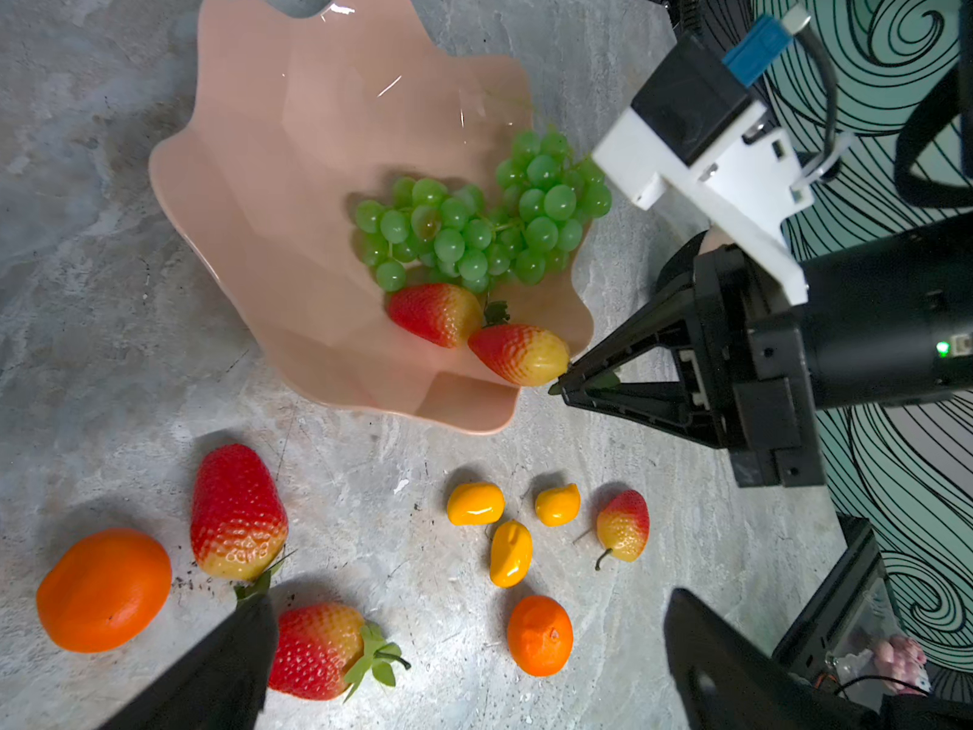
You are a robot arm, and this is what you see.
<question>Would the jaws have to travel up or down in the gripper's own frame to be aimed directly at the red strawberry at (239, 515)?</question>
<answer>Down.</answer>
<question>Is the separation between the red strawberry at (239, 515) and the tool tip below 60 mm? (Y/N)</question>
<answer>N.</answer>
